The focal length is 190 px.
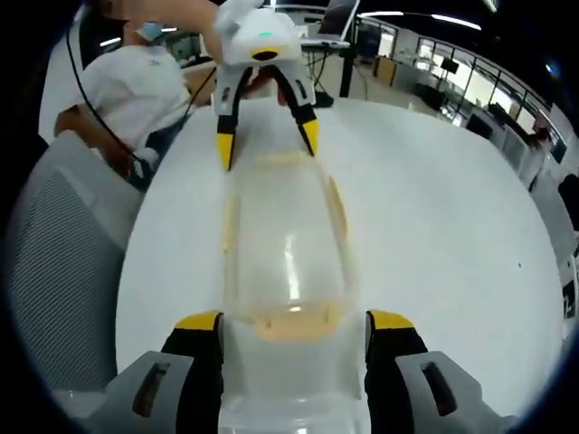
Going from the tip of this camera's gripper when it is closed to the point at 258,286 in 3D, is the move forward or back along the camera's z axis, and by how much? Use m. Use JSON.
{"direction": "forward", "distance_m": 0.025}

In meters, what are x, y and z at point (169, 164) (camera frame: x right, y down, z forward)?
(-0.194, -0.092, 0.245)

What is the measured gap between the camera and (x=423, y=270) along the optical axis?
16.0 cm

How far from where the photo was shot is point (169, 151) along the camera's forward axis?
266 millimetres

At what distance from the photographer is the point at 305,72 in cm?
17.6

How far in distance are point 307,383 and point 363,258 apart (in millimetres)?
122

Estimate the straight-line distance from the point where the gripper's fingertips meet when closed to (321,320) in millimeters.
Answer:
24

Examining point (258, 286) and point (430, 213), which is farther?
point (430, 213)

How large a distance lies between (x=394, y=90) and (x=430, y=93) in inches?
35.65

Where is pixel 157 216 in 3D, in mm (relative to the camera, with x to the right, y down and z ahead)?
(-163, -8, 190)

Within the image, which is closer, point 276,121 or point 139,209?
point 139,209

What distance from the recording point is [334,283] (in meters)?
0.155

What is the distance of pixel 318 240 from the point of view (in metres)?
0.178

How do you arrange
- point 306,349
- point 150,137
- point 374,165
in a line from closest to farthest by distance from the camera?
point 306,349
point 374,165
point 150,137

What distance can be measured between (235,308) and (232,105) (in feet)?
0.687

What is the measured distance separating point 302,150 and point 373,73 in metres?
5.446

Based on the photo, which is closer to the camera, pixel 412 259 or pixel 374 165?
pixel 412 259

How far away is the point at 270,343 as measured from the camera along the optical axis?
0.416 feet

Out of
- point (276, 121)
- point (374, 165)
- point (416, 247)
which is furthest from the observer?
point (276, 121)

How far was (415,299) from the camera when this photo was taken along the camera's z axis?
144 millimetres

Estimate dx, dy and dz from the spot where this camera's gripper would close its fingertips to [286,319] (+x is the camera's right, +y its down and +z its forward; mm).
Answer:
(-16, 19, 7)

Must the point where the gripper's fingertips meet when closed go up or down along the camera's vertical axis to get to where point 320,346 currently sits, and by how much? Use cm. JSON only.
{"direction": "down", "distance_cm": 4.2}

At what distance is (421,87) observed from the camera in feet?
9.147

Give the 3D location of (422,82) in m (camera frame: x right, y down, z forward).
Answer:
(2.938, -3.197, 2.691)

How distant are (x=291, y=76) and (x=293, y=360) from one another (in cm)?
28.3

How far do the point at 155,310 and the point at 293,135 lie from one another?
29.8 centimetres

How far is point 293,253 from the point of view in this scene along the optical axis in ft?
0.557
